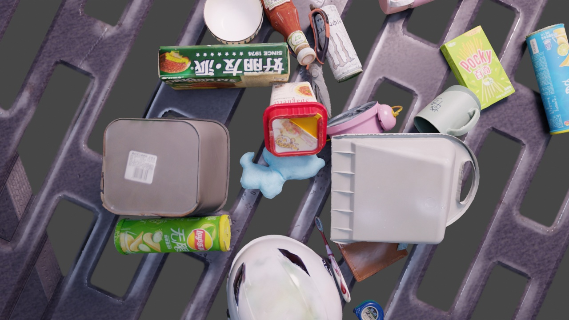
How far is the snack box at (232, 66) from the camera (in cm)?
79.2
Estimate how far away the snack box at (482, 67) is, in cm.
84.3
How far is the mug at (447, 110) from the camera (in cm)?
79.9
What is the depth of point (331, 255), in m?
0.829
